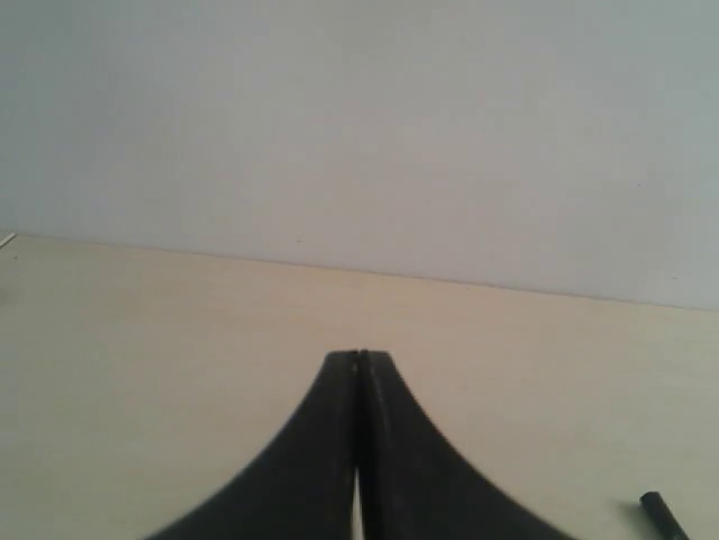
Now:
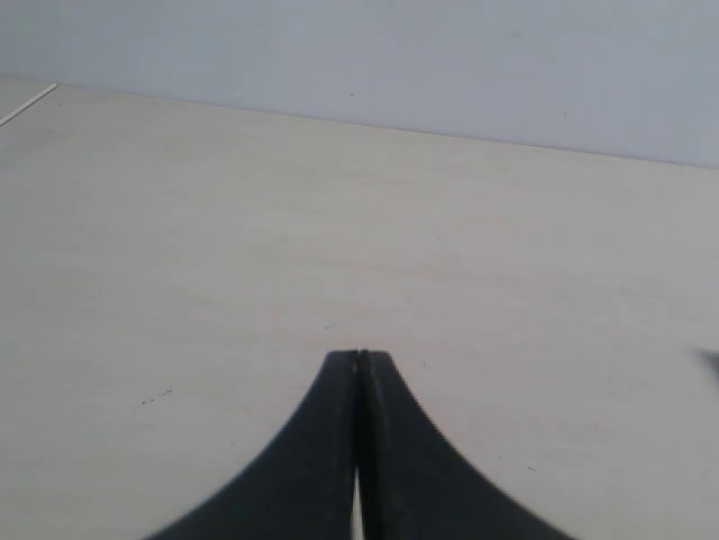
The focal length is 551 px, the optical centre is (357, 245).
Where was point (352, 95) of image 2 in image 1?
[304, 243]
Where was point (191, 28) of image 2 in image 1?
[154, 187]
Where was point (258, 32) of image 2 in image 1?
[217, 190]
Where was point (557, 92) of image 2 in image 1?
[488, 242]
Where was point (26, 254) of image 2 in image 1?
out of view
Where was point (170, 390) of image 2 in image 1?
out of view
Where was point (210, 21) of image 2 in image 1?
[172, 182]
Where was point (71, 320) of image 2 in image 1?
[22, 507]
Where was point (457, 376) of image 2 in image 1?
out of view
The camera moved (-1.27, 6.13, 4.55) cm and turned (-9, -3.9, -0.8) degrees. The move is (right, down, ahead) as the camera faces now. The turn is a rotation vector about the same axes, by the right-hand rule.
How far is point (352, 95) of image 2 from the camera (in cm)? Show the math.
Match in image 1: (304, 243)
Lens distortion: small
Corrected for the turn = (304, 243) rotated by (9, 3.9, 0.8) degrees = (342, 155)
Disparity in y = 155 - 95 = 60 px
Pixels from centre = 155 - 245 = -90 px
Depth = (focal length * move down - pixels from centre * move ahead) / disparity = (551 * 6.13 - (-90) * 4.55) / 60 = (3377.63 - (-409.5)) / 60 = 3787.13 / 60 = 63.1 cm
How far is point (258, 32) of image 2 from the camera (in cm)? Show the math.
Match in image 1: (217, 190)
Lens distortion: small
Corrected for the turn = (217, 190) rotated by (9, 3.9, 0.8) degrees = (254, 100)
Disparity in y = 100 - 32 = 68 px
Pixels from centre = 100 - 245 = -145 px
Depth = (focal length * move down - pixels from centre * move ahead) / disparity = (551 * 6.13 - (-145) * 4.55) / 68 = (3377.63 - (-659.75)) / 68 = 4037.38 / 68 = 59.4 cm
